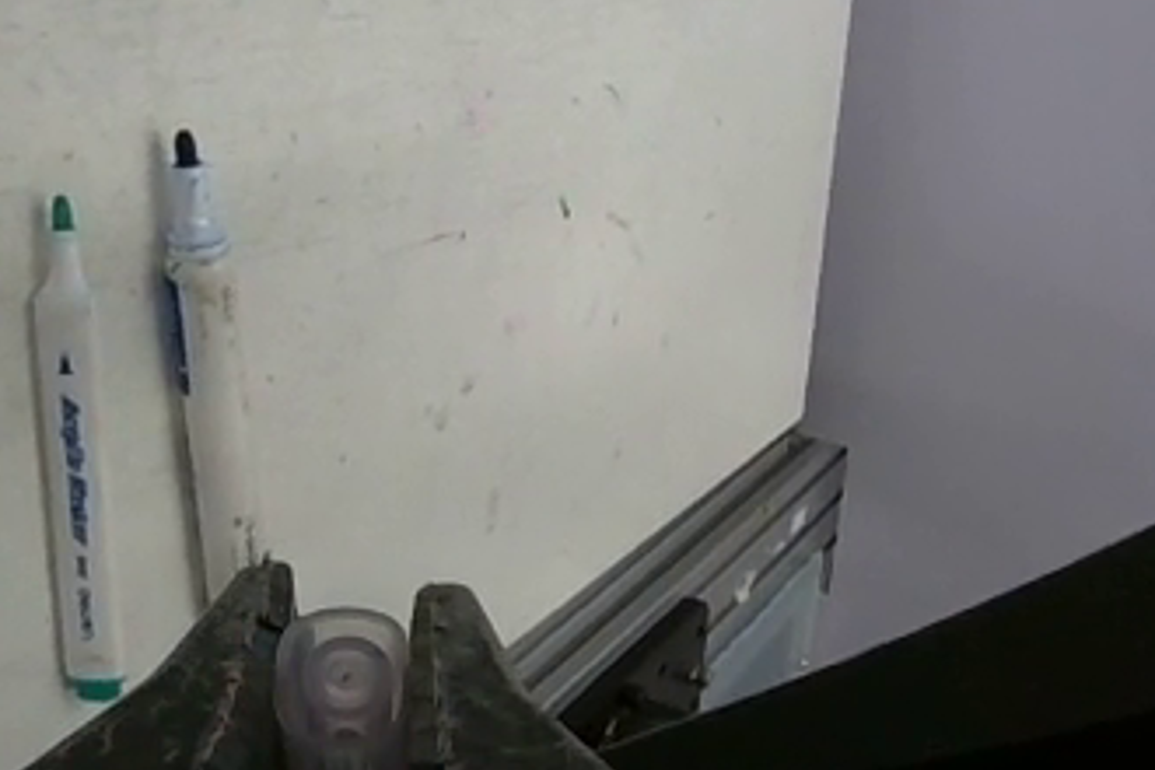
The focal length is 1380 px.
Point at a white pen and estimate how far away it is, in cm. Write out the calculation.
Location: (68, 355)
Edge pixels: (53, 197), (94, 696)
Span in the image = √((94 − 53)² + (696 − 197)²) = 501 px
Actual span ≈ 10.9 cm
Depth = focal length × actual span ÷ span in the image = 1380 × 10.9 ÷ 501 = 30.0 cm
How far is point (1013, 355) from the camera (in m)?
0.700
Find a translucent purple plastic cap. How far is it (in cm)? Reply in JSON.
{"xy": [341, 659], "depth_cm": 12.2}
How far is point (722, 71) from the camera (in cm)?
53.4
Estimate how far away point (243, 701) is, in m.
0.106
